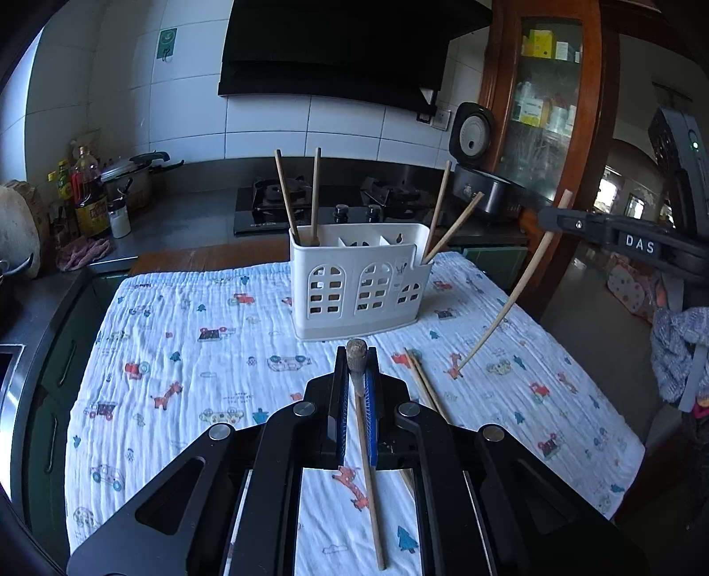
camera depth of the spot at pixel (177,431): 21.9 cm
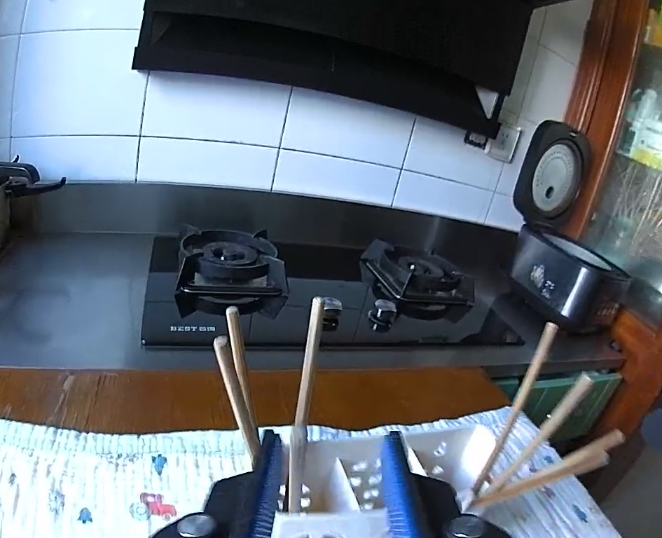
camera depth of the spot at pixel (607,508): 116.7 cm
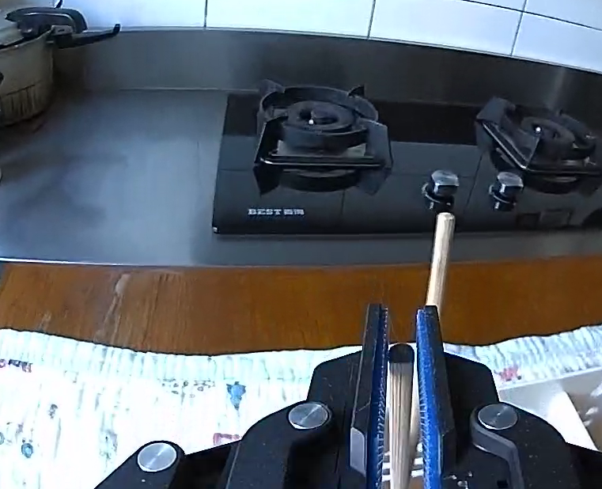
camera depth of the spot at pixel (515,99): 98.8 cm
